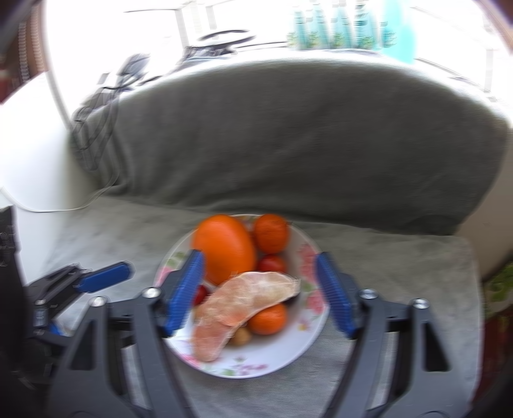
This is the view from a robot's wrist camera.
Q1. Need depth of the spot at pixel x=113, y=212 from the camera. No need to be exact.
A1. around 328mm

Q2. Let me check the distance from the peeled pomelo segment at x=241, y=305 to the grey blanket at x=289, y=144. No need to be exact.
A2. around 166mm

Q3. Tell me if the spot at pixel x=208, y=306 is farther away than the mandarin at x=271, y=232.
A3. no

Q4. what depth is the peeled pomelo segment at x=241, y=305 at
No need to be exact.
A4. around 146mm

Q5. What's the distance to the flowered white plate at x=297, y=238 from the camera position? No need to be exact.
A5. around 206mm

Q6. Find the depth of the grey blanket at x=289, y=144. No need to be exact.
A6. around 207mm

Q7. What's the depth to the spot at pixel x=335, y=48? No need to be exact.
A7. around 379mm

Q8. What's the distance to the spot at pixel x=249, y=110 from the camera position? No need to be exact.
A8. around 191mm

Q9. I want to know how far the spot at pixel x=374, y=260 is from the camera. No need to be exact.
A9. around 196mm

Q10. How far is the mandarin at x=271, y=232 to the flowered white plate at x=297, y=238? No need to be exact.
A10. around 37mm

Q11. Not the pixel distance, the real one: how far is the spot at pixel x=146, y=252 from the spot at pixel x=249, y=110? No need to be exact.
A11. around 240mm

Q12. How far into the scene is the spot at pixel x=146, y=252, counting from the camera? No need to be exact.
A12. around 253mm

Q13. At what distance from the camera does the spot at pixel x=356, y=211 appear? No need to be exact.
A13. around 237mm

